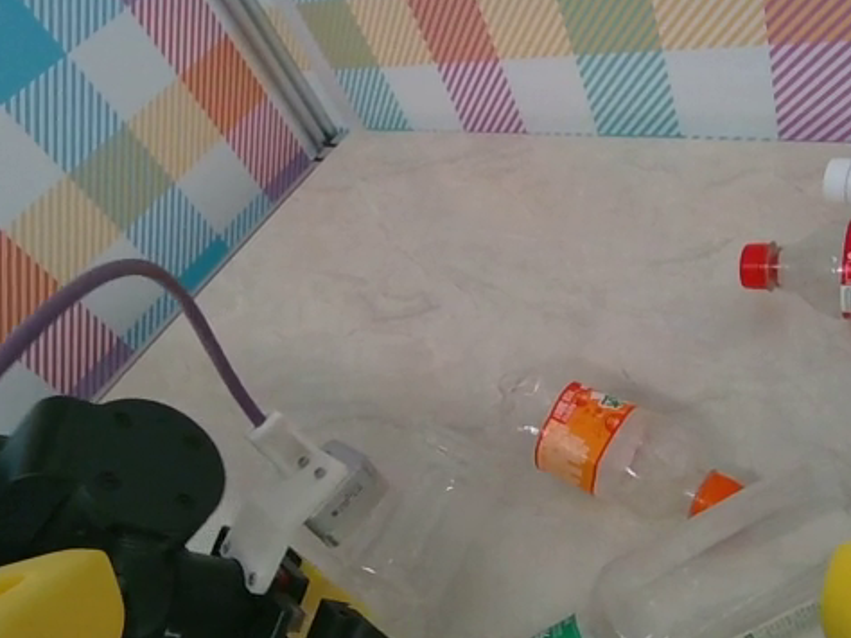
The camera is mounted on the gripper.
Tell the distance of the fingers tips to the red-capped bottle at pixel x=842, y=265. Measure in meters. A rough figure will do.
0.39

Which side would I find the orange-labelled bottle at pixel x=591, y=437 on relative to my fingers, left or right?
right

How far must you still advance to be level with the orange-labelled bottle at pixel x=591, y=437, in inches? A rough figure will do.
10

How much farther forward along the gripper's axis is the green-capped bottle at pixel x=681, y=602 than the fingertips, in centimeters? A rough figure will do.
18

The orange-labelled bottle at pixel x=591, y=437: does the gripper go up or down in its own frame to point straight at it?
down

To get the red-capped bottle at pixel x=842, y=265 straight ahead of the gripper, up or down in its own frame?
down

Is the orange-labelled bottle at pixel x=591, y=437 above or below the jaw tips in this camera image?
above

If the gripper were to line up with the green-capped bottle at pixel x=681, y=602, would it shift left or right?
right

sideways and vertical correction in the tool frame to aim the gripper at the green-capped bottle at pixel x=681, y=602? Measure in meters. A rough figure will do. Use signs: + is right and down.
(0.11, 0.20)

